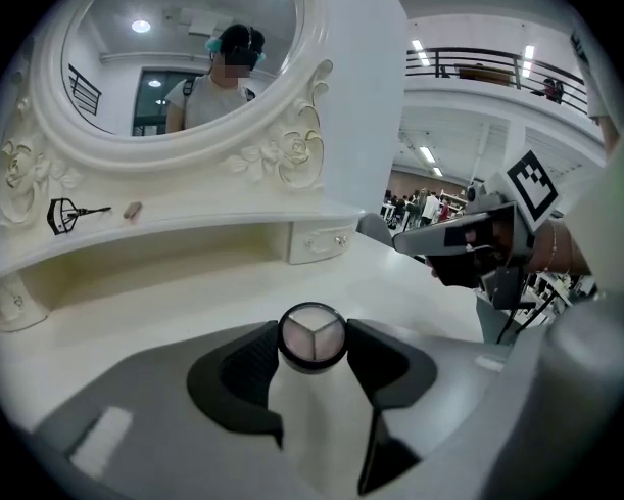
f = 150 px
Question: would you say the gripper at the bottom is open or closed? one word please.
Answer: open

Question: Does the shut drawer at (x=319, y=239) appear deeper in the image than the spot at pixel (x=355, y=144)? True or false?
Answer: False.

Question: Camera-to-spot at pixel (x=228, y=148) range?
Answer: 20.4cm.

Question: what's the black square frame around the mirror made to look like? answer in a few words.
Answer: the frame is white and rounded, not a black square

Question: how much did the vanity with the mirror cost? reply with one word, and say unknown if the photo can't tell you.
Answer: unknown

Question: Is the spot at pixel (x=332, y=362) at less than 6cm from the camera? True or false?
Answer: False.

